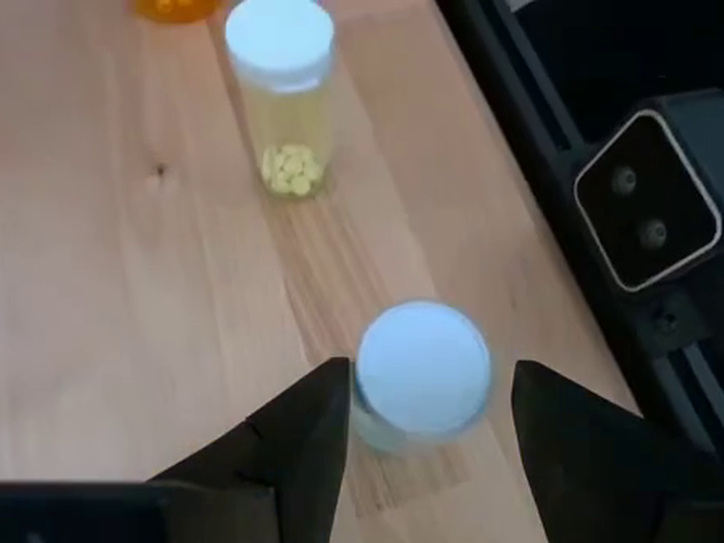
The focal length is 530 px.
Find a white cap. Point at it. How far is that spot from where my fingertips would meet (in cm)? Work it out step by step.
Where the fingertips would meet: pixel (434, 388), depth ≈ 11.0 cm
White cap: pixel (278, 29), depth ≈ 12.9 cm
Ahead = object depth - fingertip depth = 12.9 - 11.0 = 1.9 cm
Right of the fingertips ≈ -3.7 cm
Down from the fingertips ≈ -8.5 cm
Distance = √(ahead² + right² + down²) = √(1.9² + (-3.7)² + (-8.5)²) = 9.5 cm
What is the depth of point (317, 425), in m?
0.076
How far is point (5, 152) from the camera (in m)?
0.178
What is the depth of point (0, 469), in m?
0.142
